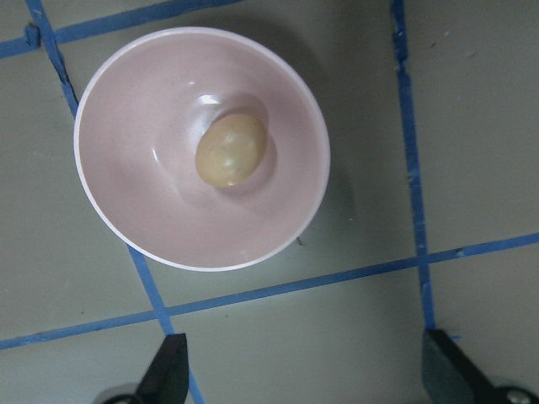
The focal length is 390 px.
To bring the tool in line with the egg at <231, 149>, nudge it left.
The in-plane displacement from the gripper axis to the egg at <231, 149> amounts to 3.9 cm left and 8.2 cm up.
